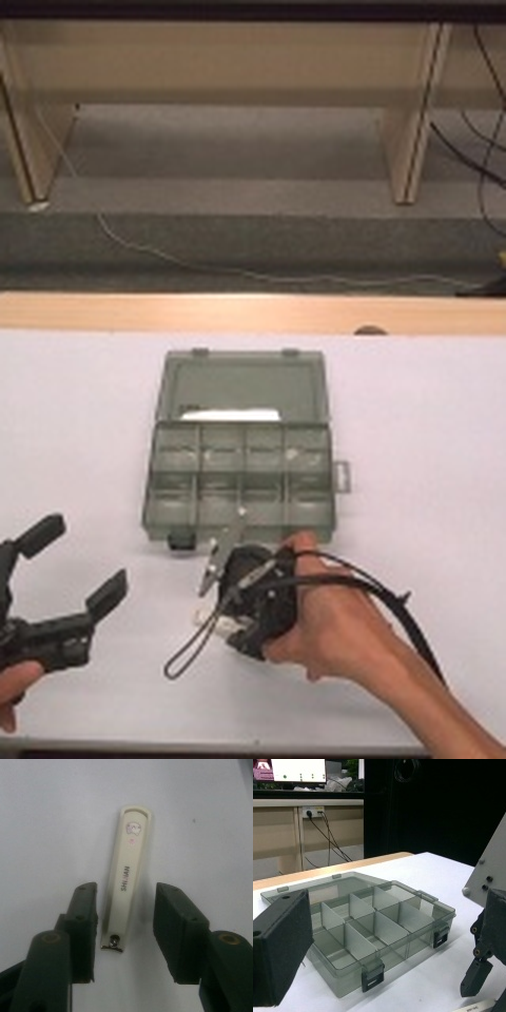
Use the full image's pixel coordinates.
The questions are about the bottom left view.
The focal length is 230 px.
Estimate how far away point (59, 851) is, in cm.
11.8
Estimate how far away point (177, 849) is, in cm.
11.6
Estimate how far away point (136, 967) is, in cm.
11.4
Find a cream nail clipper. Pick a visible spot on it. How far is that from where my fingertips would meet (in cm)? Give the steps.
Where the fingertips would meet: pixel (123, 898), depth ≈ 11.2 cm
Cream nail clipper: pixel (124, 877), depth ≈ 10.9 cm
Forward = object depth - fingertip depth = 10.9 - 11.2 = -0.3 cm
Right of the fingertips ≈ 0.1 cm
Down from the fingertips ≈ -1.0 cm
Distance = sqrt(forward^2 + right^2 + down^2) = sqrt((-0.3)^2 + 0.1^2 + (-1.0)^2) = 1.0 cm
